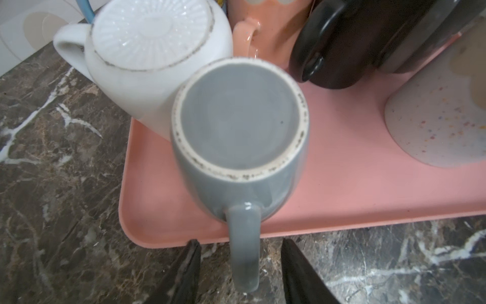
What is the fingertip distance to the curved handle near (x=243, y=215)? Tell me briefly.
0.040 meters from the fingertips.

How far ahead, along the approach direction, is the salmon-pink tray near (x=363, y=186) from the gripper fingers? Tell me briefly.
0.064 meters or so.

Is 0.099 meters more than the distance from the fingertips to the grey ceramic mug? Return a boolean.
true

Lateral shift needed to align the end effector with the salmon-pink tray? Tell me briefly.
For the salmon-pink tray: 0.115 meters to the right.

